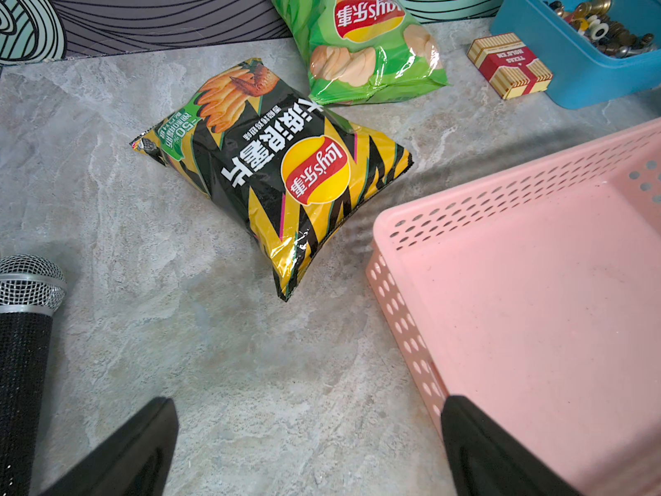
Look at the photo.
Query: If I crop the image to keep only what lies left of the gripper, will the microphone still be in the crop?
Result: Yes.
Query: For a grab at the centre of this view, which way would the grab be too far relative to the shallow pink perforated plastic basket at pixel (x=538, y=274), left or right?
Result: Left.
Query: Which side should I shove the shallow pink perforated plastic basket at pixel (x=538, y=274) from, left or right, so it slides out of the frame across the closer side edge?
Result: Left.
